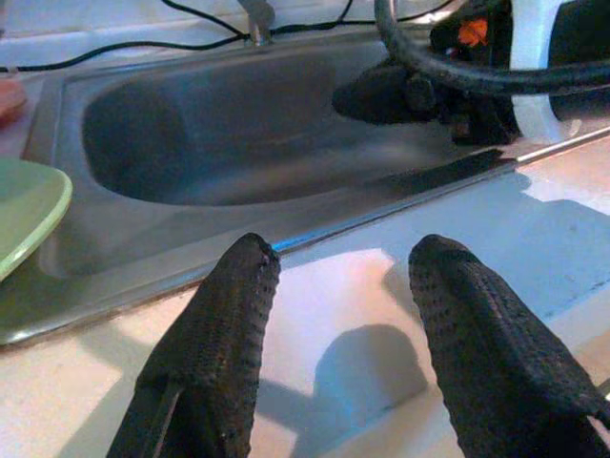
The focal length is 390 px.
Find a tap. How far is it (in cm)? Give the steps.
Pixel: (261, 13)
Opposite edges: (248, 23), (275, 15)
Span in the image = sqrt((275 - 248)^2 + (23 - 15)^2) = 28 px
Actual span: about 3.4 cm
Distance = focal length * actual span / span in the image = 390 * 3.4 / 28 = 47.4 cm
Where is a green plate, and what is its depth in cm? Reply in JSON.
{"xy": [34, 190], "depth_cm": 16.8}
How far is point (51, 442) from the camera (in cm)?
10.0
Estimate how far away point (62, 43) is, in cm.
44.8
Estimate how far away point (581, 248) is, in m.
0.155
